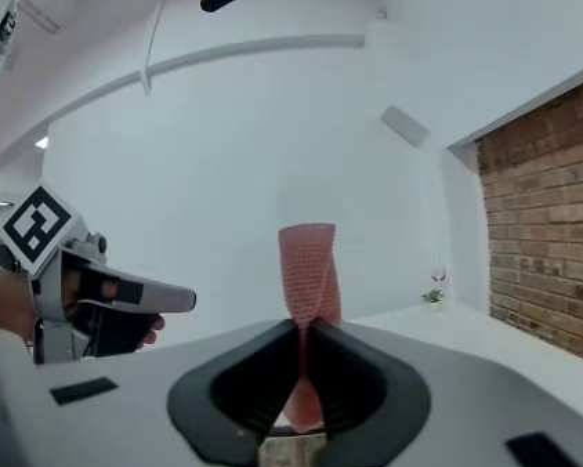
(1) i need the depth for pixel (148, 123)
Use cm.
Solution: Estimated at 92.7 centimetres.
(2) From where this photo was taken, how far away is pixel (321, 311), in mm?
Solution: Its depth is about 104 millimetres.
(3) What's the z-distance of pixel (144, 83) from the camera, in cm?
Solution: Maybe 89.4 centimetres.
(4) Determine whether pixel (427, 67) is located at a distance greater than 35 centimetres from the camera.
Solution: Yes
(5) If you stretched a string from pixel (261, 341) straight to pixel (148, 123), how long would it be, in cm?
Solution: It comes to 129.8 centimetres.
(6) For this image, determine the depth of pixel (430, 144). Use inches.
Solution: About 30.0 inches from the camera.
